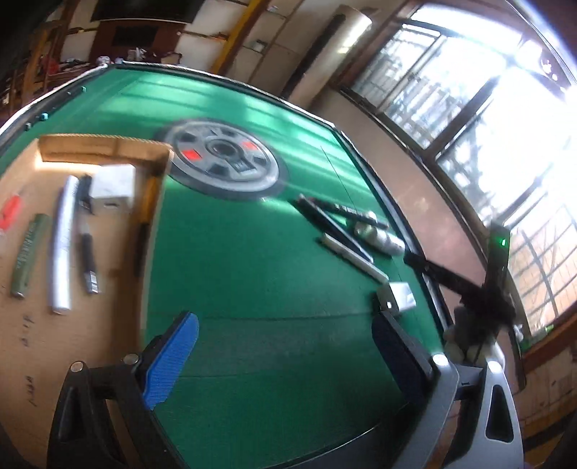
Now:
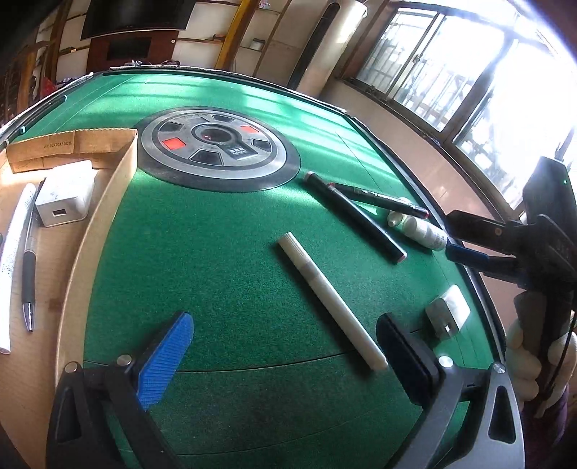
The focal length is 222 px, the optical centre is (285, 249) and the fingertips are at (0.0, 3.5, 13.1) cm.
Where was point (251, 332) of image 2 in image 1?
[249, 306]
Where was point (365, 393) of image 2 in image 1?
[330, 349]
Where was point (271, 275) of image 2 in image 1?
[263, 266]
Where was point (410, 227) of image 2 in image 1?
[371, 236]
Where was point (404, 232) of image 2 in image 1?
[366, 240]
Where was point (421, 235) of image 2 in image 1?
[380, 243]
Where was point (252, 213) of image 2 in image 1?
[251, 218]
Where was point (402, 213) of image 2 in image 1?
[368, 224]
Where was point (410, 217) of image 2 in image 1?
[372, 227]
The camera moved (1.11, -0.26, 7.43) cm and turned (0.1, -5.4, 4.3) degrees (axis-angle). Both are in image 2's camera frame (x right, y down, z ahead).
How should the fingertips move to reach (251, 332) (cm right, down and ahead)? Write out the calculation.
Match in image 1: (249, 306)
Lens distortion: too large to triangulate
Depth ≈ 12.5 cm
Right of the camera ≈ -2.0 cm
Down from the camera ≈ 4.9 cm
From the fingertips = (right, down, depth) − fingertips = (-2.0, 4.9, 12.5) − (0.0, 3.5, 13.1) = (-2.0, 1.4, -0.6) cm
Between the fingers? maybe
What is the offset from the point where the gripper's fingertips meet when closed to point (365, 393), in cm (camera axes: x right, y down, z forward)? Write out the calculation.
Match in image 1: (330, 349)
Lens distortion: too large to triangulate
Depth ≈ 12.3 cm
Right of the camera ≈ 5.5 cm
Down from the camera ≈ 10.0 cm
From the fingertips = (right, down, depth) − fingertips = (5.5, 10.0, 12.3) − (0.0, 3.5, 13.1) = (5.5, 6.5, -0.8) cm
Between the fingers? no
